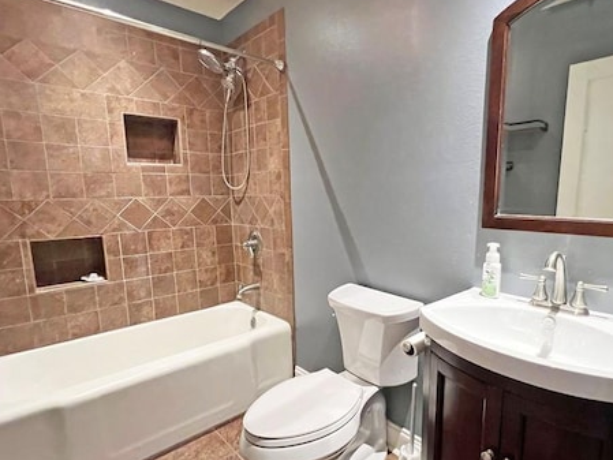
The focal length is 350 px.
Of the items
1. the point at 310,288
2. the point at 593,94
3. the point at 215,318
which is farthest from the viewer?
the point at 215,318

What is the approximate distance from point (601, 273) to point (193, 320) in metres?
2.38

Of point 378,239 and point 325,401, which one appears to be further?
point 378,239

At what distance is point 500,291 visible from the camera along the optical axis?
1.18 meters

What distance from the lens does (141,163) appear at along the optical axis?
242cm

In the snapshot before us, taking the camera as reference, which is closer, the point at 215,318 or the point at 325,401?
the point at 325,401

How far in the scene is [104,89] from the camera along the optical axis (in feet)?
7.46

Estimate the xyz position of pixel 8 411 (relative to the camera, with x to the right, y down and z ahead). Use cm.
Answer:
(-115, 72, 150)

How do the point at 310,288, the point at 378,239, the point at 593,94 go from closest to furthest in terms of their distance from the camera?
the point at 593,94 → the point at 378,239 → the point at 310,288

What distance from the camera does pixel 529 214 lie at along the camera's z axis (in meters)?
1.11

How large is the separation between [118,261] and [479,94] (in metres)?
2.22

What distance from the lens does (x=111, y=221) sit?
7.63 ft

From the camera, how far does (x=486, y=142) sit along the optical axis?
1.20 metres

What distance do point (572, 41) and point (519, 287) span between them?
0.79 metres

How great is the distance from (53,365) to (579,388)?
251 cm

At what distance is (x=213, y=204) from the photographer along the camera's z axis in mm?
2685

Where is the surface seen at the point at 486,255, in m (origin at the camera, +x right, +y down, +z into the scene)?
(0.64, 0.09, 1.18)

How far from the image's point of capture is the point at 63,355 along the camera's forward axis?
217 cm

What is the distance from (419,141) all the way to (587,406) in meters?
1.06

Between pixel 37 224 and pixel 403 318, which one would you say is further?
pixel 37 224

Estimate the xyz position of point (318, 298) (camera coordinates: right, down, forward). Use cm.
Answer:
(8, 40, 201)

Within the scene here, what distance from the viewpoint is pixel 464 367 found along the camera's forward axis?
2.80 feet

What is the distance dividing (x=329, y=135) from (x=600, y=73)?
114cm
